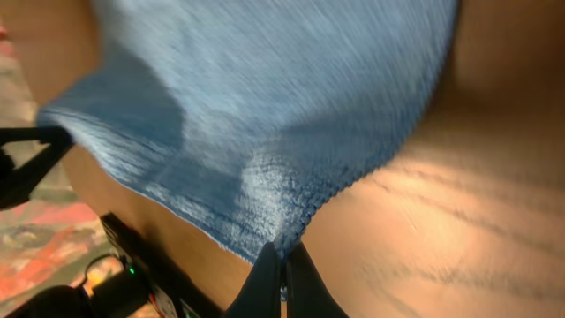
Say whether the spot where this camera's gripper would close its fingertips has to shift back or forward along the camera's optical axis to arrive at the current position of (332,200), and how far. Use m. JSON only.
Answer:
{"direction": "forward", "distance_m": 0.055}

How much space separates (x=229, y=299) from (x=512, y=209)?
274 mm

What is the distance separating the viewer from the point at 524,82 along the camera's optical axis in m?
0.082

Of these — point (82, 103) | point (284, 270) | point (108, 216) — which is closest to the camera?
point (284, 270)

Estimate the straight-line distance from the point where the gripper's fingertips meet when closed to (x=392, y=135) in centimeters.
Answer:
6.3

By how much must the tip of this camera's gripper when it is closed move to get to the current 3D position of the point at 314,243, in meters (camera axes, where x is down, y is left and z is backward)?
(0.017, -0.021, -0.077)

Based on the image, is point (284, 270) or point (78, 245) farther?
point (78, 245)

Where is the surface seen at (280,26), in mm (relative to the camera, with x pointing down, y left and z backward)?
(-57, 0, -124)

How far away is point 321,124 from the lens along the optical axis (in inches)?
5.01

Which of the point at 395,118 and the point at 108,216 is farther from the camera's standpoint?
the point at 108,216

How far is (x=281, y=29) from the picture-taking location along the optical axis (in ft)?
0.408

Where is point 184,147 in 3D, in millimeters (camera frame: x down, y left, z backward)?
(-7, 68, -202)

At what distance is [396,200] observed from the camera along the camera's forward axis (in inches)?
4.89

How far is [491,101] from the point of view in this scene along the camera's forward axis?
0.293 feet

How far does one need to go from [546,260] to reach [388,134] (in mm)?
65

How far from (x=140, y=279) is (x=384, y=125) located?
1.416 ft

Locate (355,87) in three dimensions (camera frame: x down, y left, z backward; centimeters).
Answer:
(-2.7, -2.9, -11.1)

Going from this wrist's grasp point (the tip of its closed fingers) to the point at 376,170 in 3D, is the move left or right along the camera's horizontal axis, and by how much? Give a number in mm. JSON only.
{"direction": "right", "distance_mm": 42}

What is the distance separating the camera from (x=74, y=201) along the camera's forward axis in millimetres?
1082

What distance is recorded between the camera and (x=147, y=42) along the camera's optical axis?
8.66 inches

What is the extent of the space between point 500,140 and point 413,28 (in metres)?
0.046

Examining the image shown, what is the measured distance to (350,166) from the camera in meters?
0.118

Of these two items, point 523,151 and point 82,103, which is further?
point 82,103

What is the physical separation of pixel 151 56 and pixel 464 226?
231 mm

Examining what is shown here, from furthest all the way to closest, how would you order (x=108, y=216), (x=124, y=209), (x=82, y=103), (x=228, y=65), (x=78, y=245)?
(x=78, y=245), (x=108, y=216), (x=124, y=209), (x=82, y=103), (x=228, y=65)

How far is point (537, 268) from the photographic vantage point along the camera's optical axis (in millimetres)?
97

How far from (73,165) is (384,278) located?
2.464 feet
